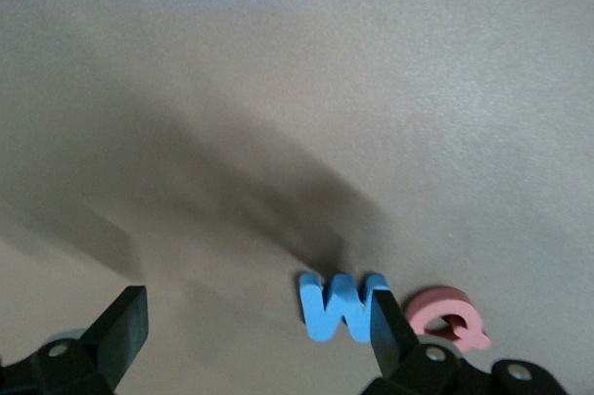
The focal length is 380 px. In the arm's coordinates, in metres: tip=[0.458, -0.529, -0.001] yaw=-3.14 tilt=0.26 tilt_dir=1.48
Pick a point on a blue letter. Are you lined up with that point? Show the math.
Blue letter: at (323, 311)
Where the gripper would land: (261, 297)
Gap right in the image ≈ 0.027 m
Gap up in the image ≈ -0.001 m
Image right, in the arm's axes = (cos(yaw), sin(yaw)) = (cos(-3.14), sin(-3.14)) = (-1.000, -0.002)
Image up, in the arm's axes = (-sin(yaw), cos(yaw)) = (0.002, -1.000)
Move = gap right · image right + gap up · image up = 0.027 · (-1.000, -0.002) + (-0.001) · (0.002, -1.000) = (-0.027, 0.001) m
Target = tip + move = (0.458, -0.529) + (-0.027, 0.001) = (0.431, -0.528) m
Distance to move = √((-0.027)² + 0.001²) = 0.027 m
Lined up (within 0.02 m)? 0.027 ≥ 0.02, so no
